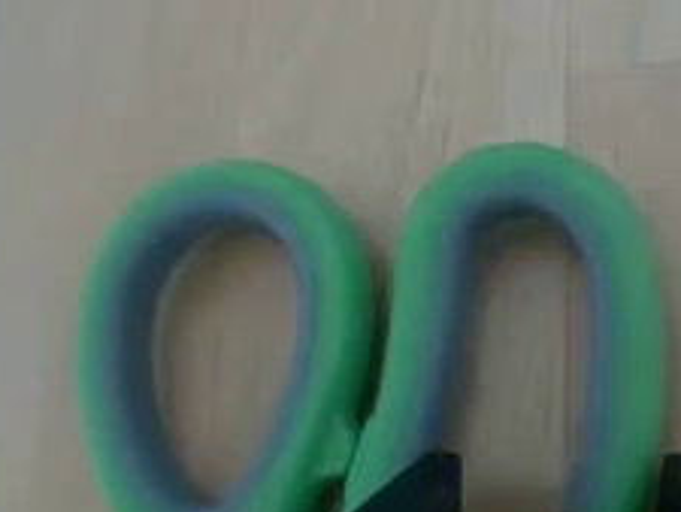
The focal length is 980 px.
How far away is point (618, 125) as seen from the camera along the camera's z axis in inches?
4.37

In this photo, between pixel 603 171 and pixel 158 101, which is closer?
pixel 603 171

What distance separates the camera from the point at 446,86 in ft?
0.394

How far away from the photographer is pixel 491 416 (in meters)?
0.106

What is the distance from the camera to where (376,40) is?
12.6 cm

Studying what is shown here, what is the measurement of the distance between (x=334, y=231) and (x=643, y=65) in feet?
0.134

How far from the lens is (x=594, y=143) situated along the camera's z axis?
11.1 cm

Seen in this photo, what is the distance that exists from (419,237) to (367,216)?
11mm

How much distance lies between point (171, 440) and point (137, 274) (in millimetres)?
21

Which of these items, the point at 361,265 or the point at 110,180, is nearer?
the point at 361,265

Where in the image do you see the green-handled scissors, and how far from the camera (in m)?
(346, 371), 0.109 m

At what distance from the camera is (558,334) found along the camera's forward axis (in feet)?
0.347

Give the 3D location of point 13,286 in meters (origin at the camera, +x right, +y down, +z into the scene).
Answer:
(-0.043, 0.004, 0.137)

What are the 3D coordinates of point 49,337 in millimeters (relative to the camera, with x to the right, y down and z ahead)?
(-37, 11, 132)

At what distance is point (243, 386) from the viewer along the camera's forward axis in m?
0.120

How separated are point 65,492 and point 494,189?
0.212 ft

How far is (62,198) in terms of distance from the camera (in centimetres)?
13.8

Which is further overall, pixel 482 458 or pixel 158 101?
pixel 158 101
